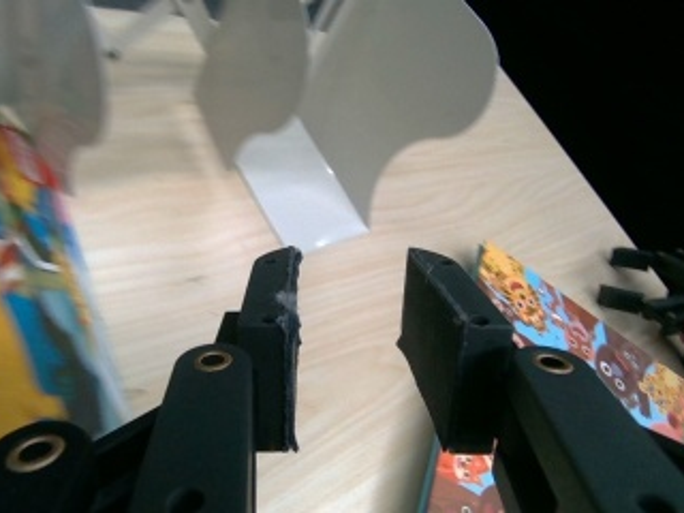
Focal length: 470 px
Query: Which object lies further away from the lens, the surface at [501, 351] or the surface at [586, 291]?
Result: surface at [586, 291]
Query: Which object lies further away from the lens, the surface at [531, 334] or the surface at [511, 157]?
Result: surface at [511, 157]
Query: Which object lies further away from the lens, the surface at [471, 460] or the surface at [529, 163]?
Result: surface at [529, 163]
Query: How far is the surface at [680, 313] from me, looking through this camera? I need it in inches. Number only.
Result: 18.5
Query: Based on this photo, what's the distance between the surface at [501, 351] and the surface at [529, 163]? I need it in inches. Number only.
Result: 22.6
